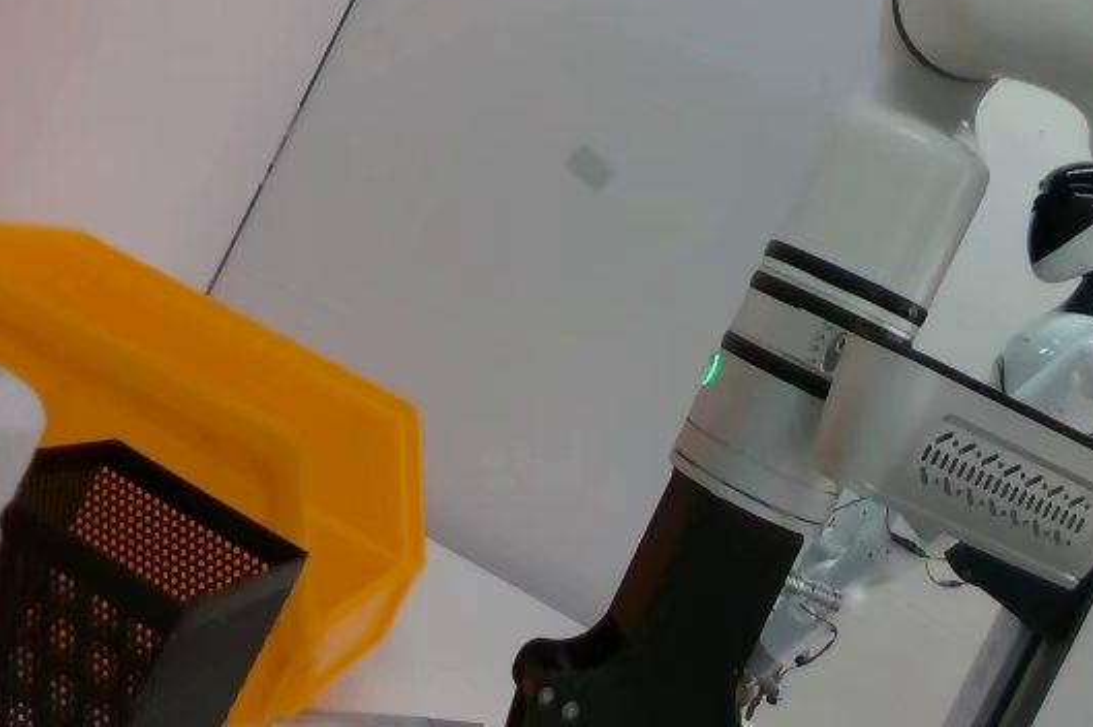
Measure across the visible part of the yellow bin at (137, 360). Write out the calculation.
Real span ≈ 22.2 cm
Edges: (90, 237), (374, 641)
Apparent span = √((374 − 90)² + (641 − 237)²) = 494 px
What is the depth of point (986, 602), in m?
2.252
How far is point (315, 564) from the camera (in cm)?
53.9
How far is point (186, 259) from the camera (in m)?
0.813
